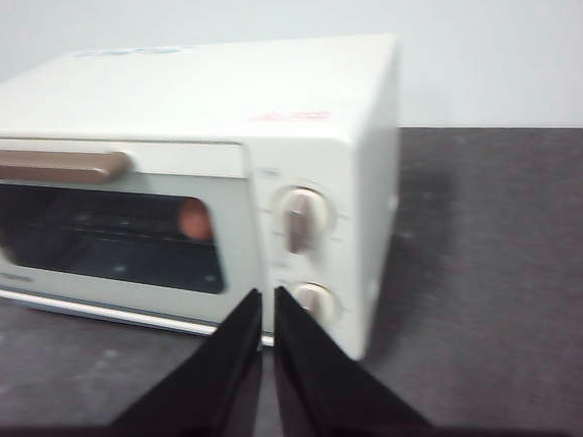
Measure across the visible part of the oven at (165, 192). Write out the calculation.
True size: about 26.0 cm
Edges: (165, 48), (165, 328)
Size in the image = 328 - 48 = 280 px
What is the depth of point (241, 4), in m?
0.668
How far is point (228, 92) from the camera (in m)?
0.321
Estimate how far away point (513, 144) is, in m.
0.616
